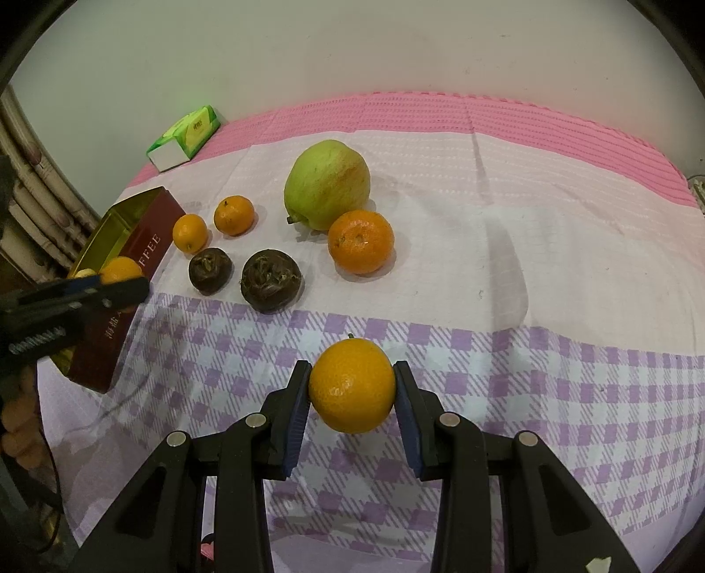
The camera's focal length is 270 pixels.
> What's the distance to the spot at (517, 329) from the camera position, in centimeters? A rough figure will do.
13 cm
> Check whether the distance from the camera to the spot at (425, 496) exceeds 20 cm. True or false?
false
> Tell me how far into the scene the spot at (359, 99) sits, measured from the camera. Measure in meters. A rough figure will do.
0.34 m
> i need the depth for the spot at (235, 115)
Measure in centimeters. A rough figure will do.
41 cm
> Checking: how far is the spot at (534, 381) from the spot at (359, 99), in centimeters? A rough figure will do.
43 cm
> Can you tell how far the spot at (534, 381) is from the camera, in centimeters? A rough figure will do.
11 cm
